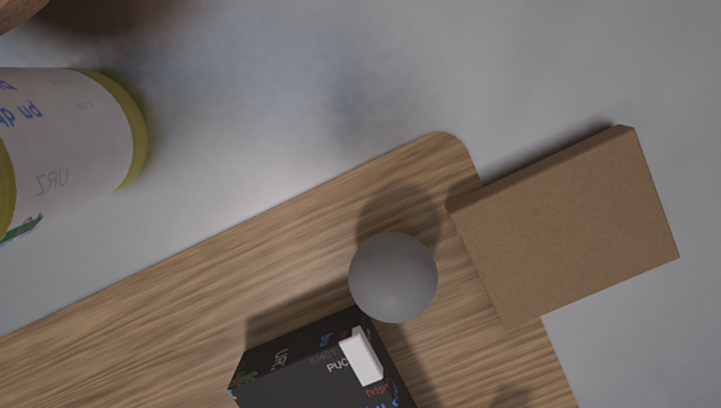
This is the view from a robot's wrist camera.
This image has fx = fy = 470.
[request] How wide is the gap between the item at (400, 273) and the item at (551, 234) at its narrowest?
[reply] 16 mm
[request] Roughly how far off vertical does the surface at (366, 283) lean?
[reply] 52°
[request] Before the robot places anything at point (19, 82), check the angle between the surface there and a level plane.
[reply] 90°
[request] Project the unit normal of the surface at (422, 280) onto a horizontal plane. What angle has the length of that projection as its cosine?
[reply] 51°
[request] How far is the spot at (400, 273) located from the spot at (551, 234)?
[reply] 78 mm
